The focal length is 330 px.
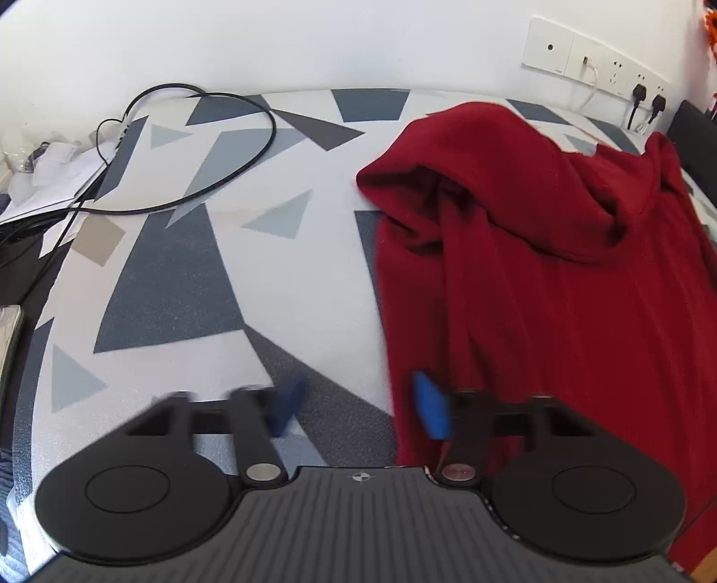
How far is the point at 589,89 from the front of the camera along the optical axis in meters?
0.392

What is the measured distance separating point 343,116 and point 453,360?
0.291 metres

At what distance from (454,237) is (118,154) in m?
0.368

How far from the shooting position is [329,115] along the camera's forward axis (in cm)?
33.1

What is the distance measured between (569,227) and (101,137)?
0.572 metres

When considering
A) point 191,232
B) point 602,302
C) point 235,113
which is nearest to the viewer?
point 602,302

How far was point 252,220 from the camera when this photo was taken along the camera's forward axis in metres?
0.230

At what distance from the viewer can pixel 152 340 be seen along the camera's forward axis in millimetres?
171

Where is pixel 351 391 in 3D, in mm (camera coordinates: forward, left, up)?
(161, 5, -48)

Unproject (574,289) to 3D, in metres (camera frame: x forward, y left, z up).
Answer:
(0.197, -0.148, 0.004)

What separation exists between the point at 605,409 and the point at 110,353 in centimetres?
30.2

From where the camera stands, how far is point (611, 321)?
18.3 cm

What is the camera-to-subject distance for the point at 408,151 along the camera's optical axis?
20.0 centimetres

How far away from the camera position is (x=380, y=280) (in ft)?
0.637

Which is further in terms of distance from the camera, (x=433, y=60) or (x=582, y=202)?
(x=433, y=60)

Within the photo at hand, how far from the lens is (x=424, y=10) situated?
1.008 feet

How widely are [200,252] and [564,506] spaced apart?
234 millimetres

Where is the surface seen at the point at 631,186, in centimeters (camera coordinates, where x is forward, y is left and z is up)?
(25.0, -28.3, 11.3)

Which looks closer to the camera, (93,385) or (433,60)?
(93,385)

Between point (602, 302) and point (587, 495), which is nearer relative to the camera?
point (587, 495)

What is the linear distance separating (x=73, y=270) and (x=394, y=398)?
0.266 metres

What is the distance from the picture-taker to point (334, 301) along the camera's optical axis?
19.2 cm

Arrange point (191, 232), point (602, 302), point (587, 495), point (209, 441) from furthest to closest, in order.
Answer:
1. point (191, 232)
2. point (602, 302)
3. point (209, 441)
4. point (587, 495)
